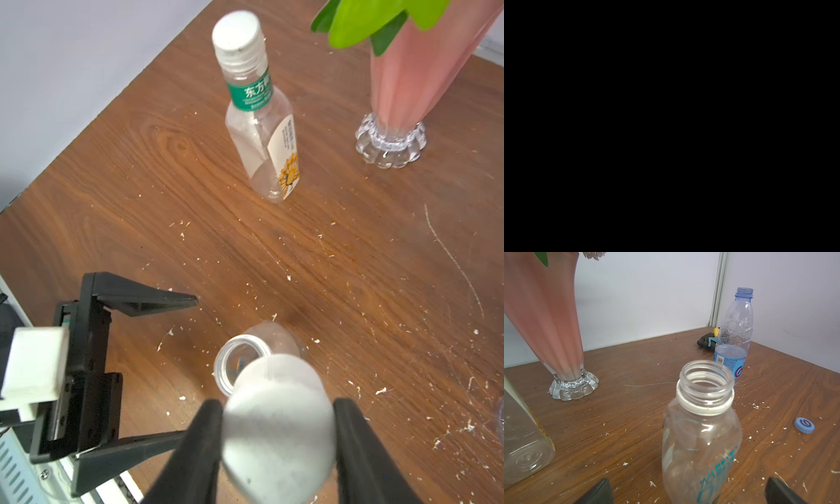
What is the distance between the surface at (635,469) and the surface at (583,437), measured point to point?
About 4.2 inches
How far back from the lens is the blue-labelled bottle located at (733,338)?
About 11.9 inches
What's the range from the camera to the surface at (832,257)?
About 17.2 inches
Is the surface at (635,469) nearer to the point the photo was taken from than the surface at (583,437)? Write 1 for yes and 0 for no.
1
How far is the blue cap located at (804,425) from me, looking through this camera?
About 10.5 inches
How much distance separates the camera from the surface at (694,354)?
About 20.8 inches
